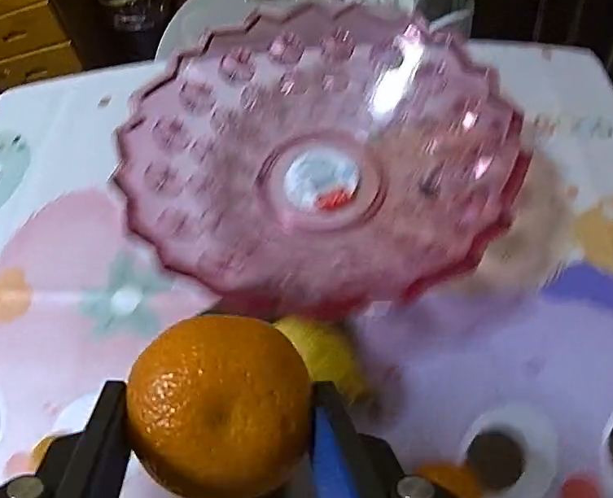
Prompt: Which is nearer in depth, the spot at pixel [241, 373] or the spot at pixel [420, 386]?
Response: The spot at pixel [241, 373].

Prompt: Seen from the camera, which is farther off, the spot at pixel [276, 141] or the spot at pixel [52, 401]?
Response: The spot at pixel [276, 141].

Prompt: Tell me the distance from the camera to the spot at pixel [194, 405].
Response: ~9.9 centimeters.

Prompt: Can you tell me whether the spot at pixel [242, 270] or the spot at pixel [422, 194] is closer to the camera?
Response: The spot at pixel [242, 270].

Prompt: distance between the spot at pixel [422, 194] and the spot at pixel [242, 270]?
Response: ~14.4 centimeters.

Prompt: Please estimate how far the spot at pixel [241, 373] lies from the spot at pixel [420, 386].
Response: ~21.5 centimeters.

